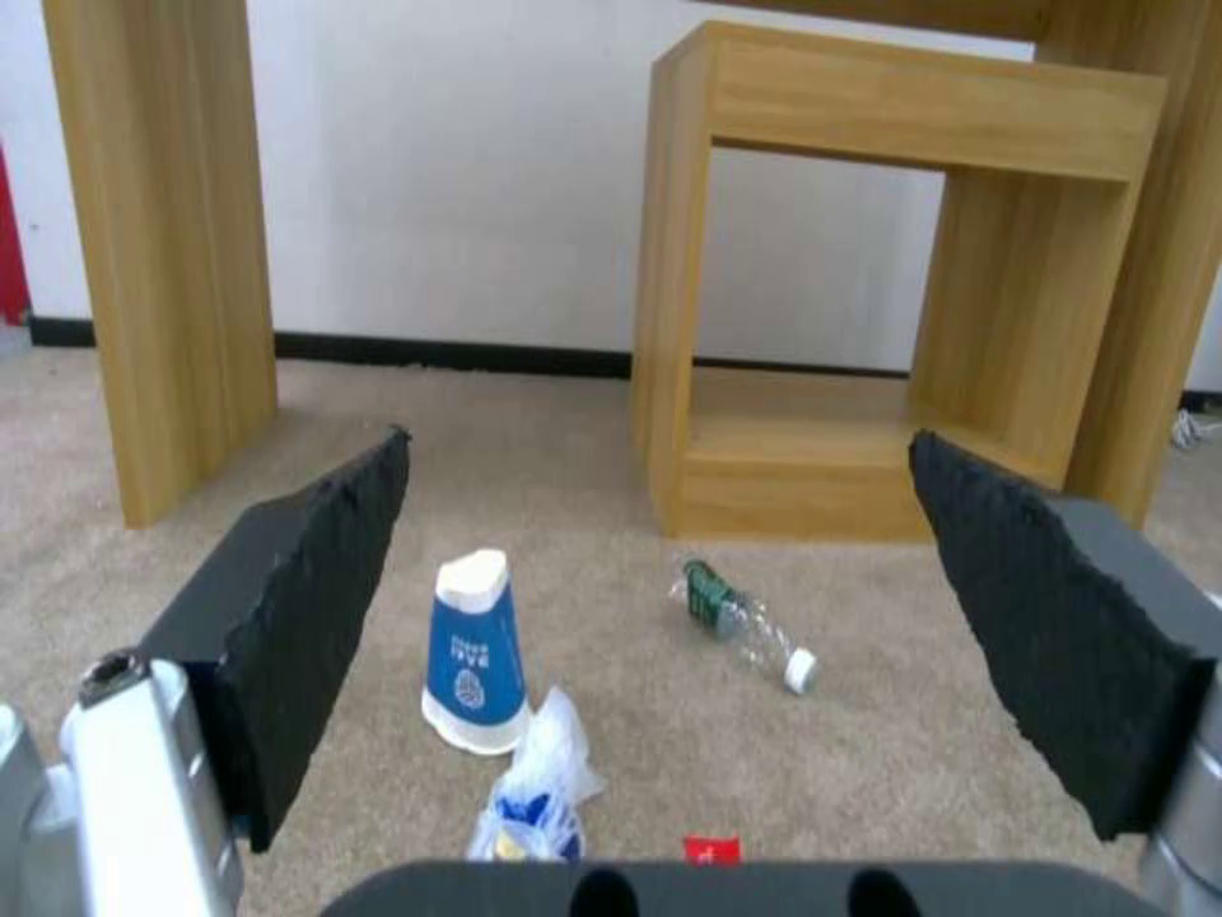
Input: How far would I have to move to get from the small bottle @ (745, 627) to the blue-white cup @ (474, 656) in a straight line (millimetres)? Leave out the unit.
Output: 287
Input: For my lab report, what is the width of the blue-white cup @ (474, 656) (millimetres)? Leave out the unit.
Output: 81
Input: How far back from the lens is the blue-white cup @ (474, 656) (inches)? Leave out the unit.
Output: 19.7
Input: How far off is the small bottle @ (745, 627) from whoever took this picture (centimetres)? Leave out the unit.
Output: 63.7
